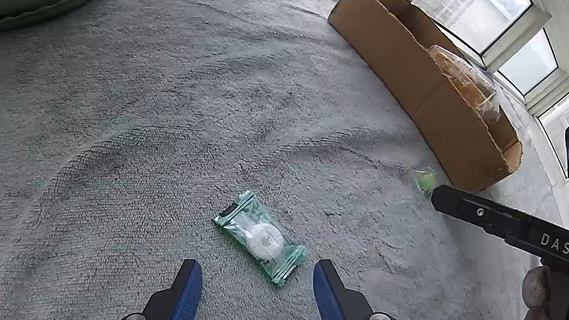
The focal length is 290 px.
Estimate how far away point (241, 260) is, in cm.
13.3
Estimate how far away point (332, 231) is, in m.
0.158
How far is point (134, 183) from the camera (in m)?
0.129
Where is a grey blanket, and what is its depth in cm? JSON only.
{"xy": [89, 155], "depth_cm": 12.4}
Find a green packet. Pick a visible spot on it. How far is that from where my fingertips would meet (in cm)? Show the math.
Where the fingertips would meet: at (257, 267), depth ~ 13.1 cm
Green packet: at (246, 220), depth ~ 13.8 cm
Forward = object depth - fingertip depth = 13.8 - 13.1 = 0.7 cm
Right of the fingertips ~ -0.5 cm
Down from the fingertips ~ -2.1 cm
Total distance = sqrt(forward**2 + right**2 + down**2) = sqrt(0.7**2 + (-0.5)**2 + (-2.1)**2) = 2.3 cm
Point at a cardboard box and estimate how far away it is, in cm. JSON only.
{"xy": [388, 30], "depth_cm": 22.1}
